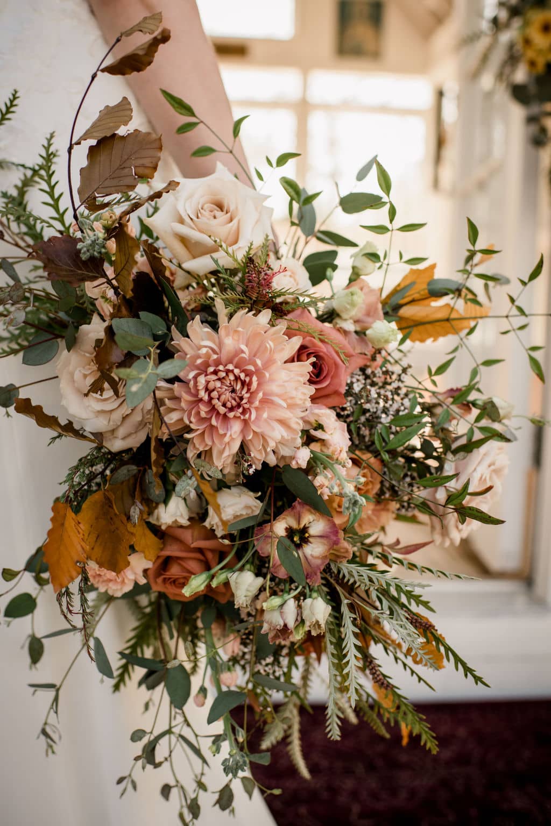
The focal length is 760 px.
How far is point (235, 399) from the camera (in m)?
0.514
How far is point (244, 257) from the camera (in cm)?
56.1
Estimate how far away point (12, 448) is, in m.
0.675
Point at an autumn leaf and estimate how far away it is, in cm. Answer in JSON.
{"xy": [437, 319], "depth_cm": 68.5}
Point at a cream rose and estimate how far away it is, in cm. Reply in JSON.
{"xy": [103, 401], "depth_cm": 54.7}
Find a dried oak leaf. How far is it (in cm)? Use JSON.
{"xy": [64, 546], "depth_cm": 53.4}
